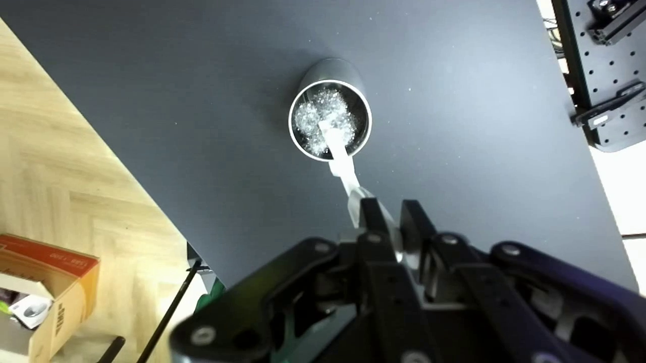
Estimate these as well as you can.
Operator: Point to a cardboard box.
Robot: [73, 305]
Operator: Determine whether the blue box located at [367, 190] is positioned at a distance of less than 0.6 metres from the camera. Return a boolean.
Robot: I can't find the blue box in this picture.
